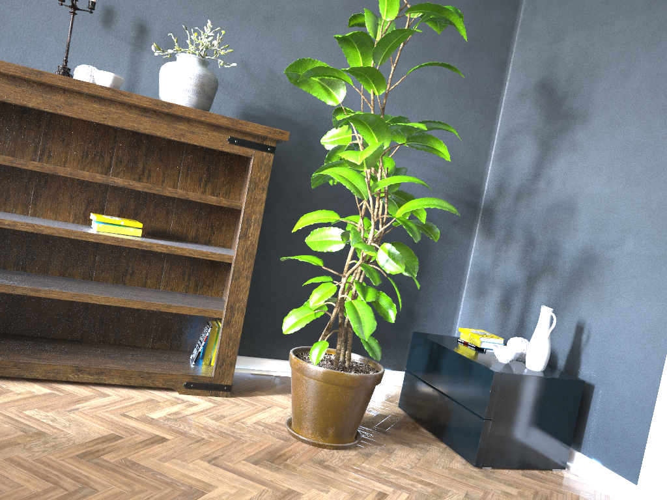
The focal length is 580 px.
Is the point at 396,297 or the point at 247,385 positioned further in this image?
the point at 396,297

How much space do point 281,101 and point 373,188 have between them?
973mm

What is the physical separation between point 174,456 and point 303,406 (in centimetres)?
51

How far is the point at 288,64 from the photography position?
2851 mm

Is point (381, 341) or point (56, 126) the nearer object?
point (56, 126)

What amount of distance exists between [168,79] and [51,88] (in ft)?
1.45

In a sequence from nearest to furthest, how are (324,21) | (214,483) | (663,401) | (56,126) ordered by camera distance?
(214,483) → (663,401) → (56,126) → (324,21)

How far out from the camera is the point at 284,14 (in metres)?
2.81

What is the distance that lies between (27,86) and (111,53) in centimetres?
56

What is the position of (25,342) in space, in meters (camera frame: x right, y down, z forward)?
(-1.31, 0.35, 2.45)

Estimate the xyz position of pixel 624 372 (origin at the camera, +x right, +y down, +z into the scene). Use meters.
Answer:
(1.15, 0.45, 2.29)

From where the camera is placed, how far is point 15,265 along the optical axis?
8.19 feet

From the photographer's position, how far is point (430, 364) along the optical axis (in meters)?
2.62

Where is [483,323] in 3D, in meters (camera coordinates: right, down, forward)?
(0.82, 0.35, 3.16)

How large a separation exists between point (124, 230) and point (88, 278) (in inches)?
13.6

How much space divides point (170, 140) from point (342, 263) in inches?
41.9

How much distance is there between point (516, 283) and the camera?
2.96 m

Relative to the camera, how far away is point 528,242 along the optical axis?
2925mm

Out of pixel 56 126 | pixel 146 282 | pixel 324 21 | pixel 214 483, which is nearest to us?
pixel 214 483

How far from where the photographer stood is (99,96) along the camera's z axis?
215cm

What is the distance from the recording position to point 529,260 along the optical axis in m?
2.89

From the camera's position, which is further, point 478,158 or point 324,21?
point 478,158

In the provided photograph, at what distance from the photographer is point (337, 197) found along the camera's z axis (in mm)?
3024
